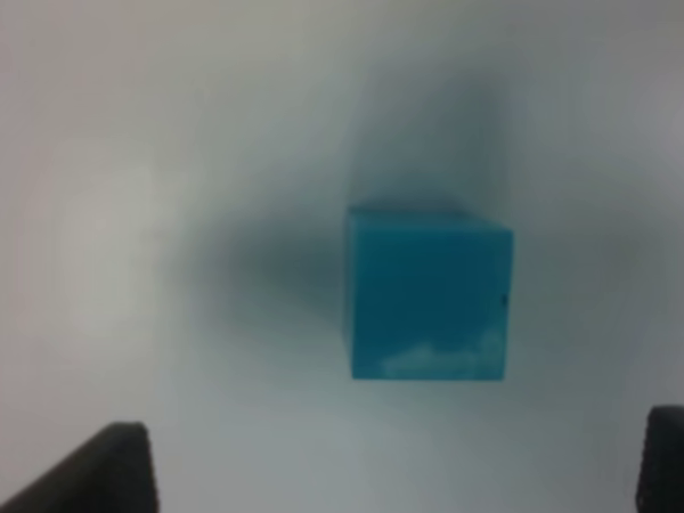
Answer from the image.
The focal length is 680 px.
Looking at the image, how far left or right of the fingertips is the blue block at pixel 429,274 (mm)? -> right: 12
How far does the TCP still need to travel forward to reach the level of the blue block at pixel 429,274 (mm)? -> 57
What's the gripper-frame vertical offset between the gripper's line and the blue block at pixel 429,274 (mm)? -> up: 11
